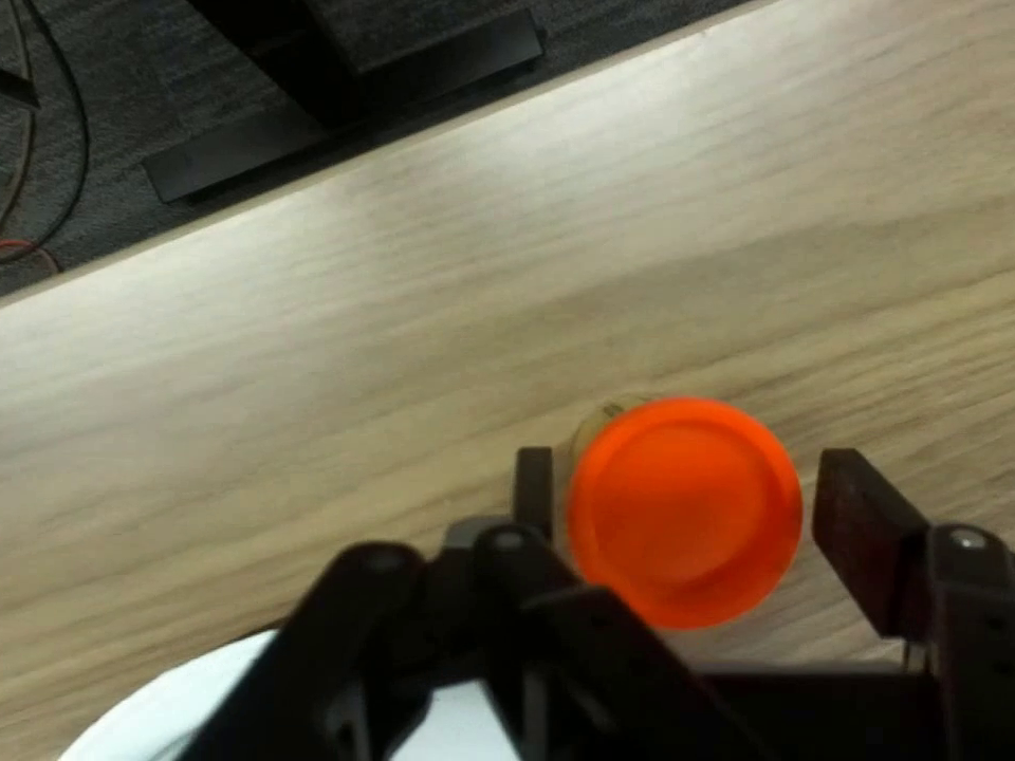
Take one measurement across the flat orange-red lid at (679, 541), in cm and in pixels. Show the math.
Actual span ≈ 5.1 cm
Edge pixels: (676, 630), (684, 398)
Apparent span = sqrt((684 - 676)^2 + (630 - 398)^2) = 232 px
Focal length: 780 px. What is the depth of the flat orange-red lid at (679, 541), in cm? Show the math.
Distance = focal length * actual span / apparent span = 780 * 5.1 / 232 = 17.1 cm
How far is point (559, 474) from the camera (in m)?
0.22
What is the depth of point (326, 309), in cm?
20.7
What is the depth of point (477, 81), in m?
1.16
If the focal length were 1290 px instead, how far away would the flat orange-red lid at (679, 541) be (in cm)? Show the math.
Distance = focal length * actual span / apparent span = 1290 * 5.1 / 232 = 28.4 cm
